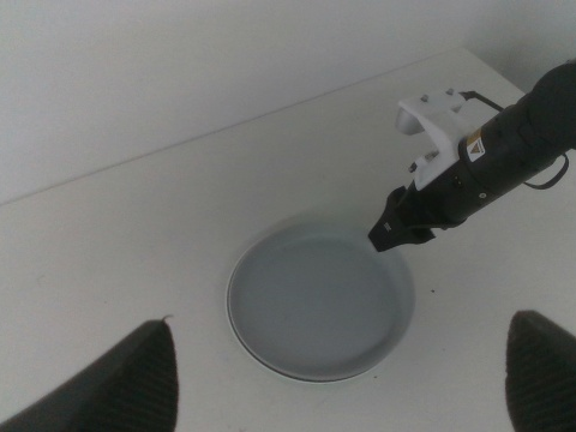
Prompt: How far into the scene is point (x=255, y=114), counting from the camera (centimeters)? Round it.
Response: The camera is 78 cm from point (x=255, y=114).

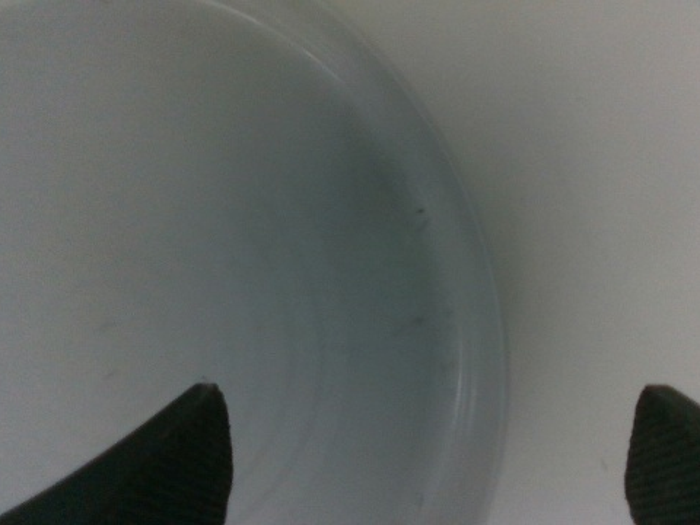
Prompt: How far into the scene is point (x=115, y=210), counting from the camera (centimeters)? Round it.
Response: The camera is 16 cm from point (x=115, y=210).

